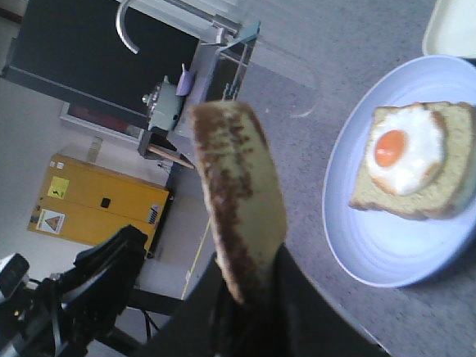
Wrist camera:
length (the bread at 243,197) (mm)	49
